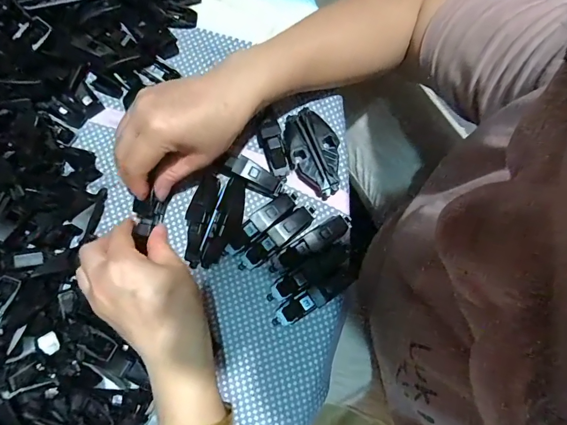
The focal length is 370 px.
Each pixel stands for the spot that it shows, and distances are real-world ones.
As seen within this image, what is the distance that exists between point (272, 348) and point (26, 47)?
338mm

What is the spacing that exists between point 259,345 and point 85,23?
332 millimetres

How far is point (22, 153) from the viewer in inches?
12.40

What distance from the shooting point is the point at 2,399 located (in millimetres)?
289

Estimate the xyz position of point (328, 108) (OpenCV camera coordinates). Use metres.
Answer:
(0.043, -0.099, 0.354)

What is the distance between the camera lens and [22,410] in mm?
290

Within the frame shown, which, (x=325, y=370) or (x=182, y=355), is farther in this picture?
(x=325, y=370)

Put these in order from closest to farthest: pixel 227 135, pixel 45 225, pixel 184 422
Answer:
pixel 184 422, pixel 227 135, pixel 45 225

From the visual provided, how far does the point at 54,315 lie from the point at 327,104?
0.989 feet

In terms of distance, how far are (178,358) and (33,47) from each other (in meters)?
0.296

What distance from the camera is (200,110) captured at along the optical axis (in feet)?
0.884

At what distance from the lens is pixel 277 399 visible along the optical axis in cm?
30.8

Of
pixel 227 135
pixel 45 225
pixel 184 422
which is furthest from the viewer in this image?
pixel 45 225

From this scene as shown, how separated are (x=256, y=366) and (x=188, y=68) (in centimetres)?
28.4

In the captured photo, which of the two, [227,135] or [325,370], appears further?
[325,370]

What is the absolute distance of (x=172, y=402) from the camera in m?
0.251

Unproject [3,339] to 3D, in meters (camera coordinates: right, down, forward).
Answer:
(-0.223, 0.101, 0.294)

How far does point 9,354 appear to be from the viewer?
291mm

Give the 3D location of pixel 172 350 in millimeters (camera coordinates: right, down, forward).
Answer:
(-77, 95, 256)

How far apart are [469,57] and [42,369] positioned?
1.356 ft

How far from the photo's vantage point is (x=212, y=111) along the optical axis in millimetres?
274

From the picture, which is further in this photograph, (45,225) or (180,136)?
(45,225)

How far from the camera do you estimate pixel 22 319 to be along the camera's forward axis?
299mm
